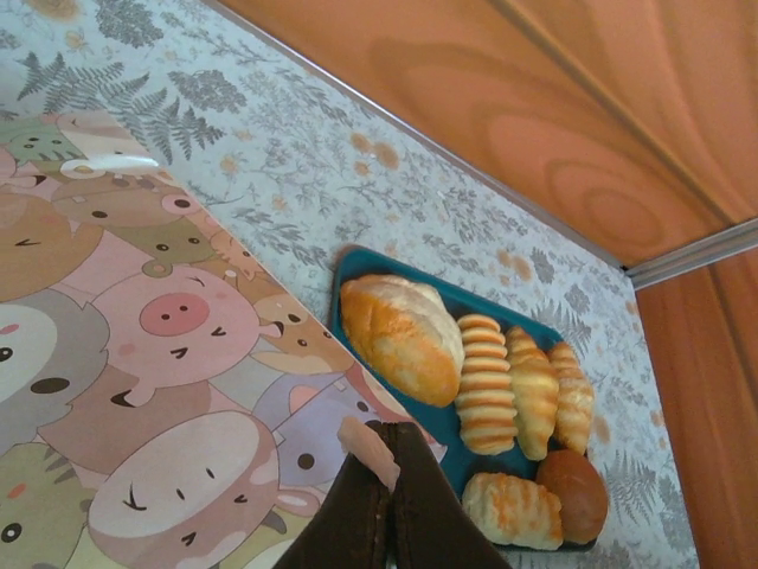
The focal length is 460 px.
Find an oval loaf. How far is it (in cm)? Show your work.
Location: (403, 338)
Edge pixels: (354, 280), (458, 385)
Size in pixels = sqrt((458 - 354)^2 + (385 - 280)^2) = 148 px
Physical size: about 14.1 cm
Depth = focal length * physical size / size in pixels = 460 * 14.1 / 148 = 43.8 cm
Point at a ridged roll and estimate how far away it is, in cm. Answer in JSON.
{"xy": [486, 379], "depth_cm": 47.2}
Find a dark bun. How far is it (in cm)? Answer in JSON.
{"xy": [572, 494], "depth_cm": 48.0}
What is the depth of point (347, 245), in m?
0.48
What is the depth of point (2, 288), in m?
0.17
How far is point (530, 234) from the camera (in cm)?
72.9
